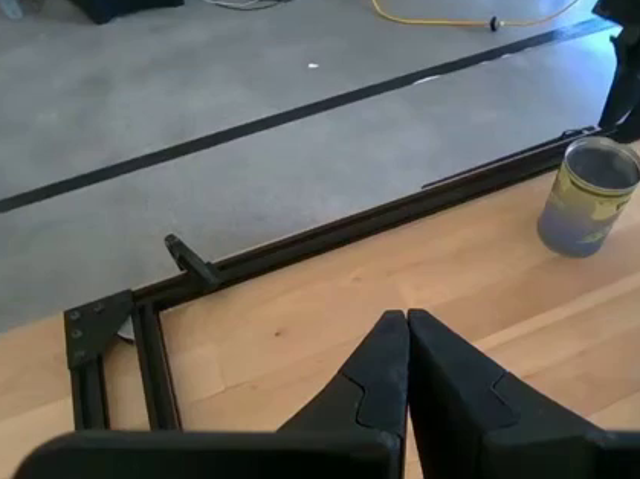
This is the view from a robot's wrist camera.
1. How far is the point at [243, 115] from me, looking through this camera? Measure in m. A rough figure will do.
Depth: 2.01 metres.
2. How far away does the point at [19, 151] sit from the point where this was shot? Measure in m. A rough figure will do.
It's about 1.98 metres away.
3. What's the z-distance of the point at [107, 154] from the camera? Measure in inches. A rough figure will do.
Its depth is about 76 inches.
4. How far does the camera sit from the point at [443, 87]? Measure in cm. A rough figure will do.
It's 203 centimetres away.
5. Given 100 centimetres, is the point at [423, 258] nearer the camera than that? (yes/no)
yes
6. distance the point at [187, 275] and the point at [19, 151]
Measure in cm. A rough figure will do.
Roughly 186 centimetres in a straight line.
